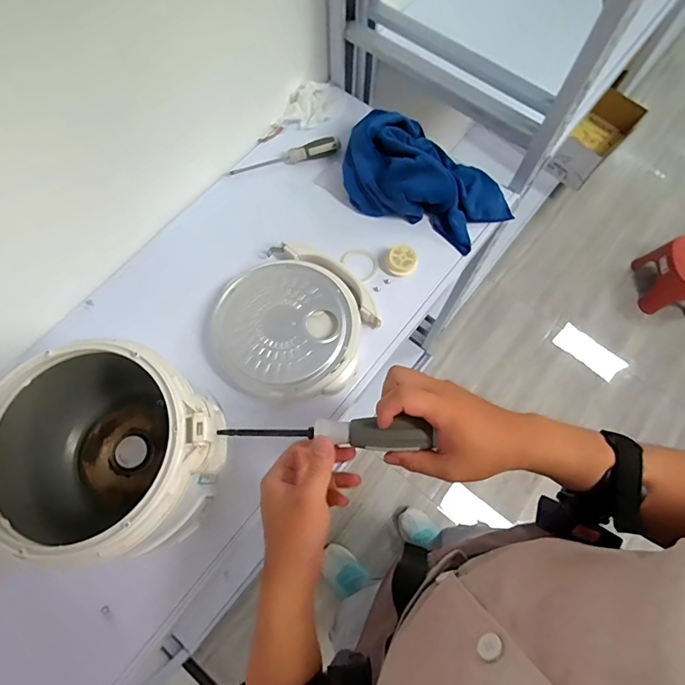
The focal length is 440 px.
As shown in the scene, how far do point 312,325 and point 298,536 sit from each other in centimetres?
30.8

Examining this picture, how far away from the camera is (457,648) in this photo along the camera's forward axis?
281 mm

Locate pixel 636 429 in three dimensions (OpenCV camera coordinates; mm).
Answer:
(1141, 336, 1694)

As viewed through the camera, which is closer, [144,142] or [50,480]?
[50,480]

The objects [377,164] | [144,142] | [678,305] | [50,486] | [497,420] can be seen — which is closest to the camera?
[497,420]

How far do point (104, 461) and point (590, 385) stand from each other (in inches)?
71.68

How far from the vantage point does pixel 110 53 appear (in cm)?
69.3

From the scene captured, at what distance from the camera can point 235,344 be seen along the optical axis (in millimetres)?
578

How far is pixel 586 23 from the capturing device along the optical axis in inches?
20.09

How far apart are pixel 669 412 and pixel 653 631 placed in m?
1.81

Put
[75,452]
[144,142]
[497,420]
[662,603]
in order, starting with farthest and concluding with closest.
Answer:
[144,142]
[75,452]
[497,420]
[662,603]

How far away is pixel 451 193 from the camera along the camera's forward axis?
2.164 ft

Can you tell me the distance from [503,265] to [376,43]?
119.4cm

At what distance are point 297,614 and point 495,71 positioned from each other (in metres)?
0.79

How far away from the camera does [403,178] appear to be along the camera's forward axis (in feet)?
2.17

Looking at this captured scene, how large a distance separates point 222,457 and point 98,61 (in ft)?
2.19

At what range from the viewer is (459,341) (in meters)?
1.75

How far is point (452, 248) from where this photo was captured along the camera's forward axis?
0.69m

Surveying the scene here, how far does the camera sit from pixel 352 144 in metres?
0.68

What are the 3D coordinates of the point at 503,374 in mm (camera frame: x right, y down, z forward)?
(664, 133, 1797)

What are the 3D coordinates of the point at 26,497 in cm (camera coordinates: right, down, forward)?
(-30.2, 14.8, 41.8)

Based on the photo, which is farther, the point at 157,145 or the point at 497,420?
the point at 157,145

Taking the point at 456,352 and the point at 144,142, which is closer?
the point at 144,142
